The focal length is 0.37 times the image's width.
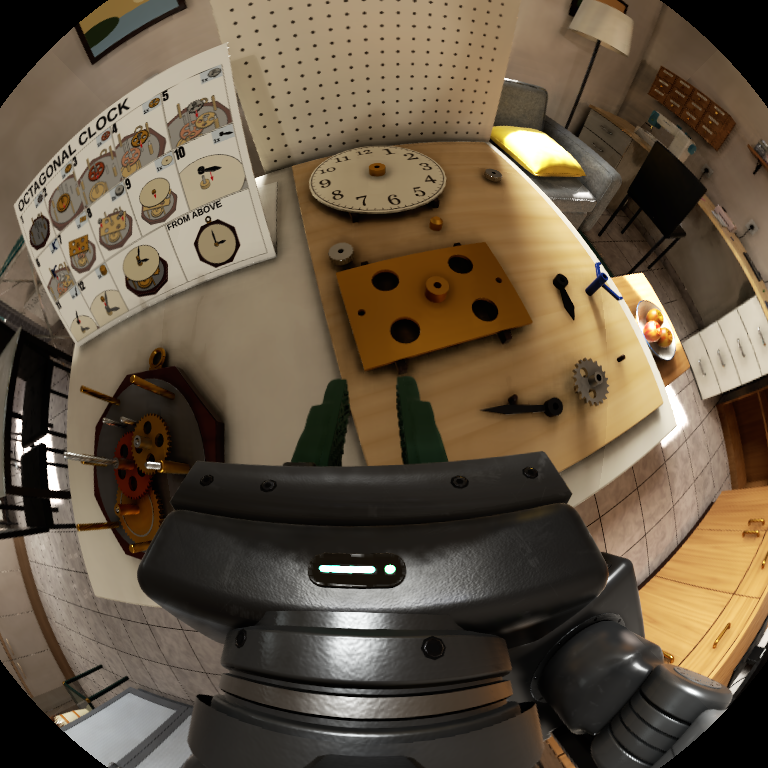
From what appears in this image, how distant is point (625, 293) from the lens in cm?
76.4

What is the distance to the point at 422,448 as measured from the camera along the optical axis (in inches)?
3.96

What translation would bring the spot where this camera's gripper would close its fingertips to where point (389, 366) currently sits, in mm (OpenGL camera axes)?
(12, 21, -99)

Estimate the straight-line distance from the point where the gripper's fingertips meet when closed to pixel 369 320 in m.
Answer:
0.115

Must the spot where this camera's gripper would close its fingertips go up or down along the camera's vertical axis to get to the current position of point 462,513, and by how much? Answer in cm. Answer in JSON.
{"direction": "down", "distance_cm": 2.5}

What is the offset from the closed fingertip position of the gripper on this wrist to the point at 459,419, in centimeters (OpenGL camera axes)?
(7.4, -2.7, -8.4)

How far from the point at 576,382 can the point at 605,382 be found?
0.041 meters

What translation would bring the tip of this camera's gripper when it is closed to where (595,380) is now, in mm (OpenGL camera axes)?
(206, 8, -54)

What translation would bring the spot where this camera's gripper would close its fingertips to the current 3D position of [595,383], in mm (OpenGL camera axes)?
(208, 6, -56)

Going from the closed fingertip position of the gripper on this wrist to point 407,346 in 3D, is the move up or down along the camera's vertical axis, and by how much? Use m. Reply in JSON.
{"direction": "up", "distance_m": 0.038}

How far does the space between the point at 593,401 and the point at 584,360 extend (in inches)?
1.69

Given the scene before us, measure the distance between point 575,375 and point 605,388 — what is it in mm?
41

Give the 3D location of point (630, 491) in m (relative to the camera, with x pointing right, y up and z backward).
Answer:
(1.200, -0.523, -0.950)

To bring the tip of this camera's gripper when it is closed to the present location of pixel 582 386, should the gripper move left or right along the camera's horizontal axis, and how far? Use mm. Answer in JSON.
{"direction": "right", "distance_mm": 197}

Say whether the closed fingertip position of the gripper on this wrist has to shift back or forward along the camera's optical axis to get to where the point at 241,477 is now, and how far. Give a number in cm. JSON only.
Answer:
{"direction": "back", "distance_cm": 9.3}

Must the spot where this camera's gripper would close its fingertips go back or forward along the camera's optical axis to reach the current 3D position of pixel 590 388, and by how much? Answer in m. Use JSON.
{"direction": "forward", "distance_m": 0.063}

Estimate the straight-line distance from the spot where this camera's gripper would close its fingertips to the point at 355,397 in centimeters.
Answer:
9.3

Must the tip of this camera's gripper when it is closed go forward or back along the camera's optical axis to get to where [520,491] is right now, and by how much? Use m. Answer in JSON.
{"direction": "back", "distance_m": 0.100}

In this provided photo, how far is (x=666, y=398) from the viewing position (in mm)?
257

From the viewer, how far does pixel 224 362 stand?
278 millimetres
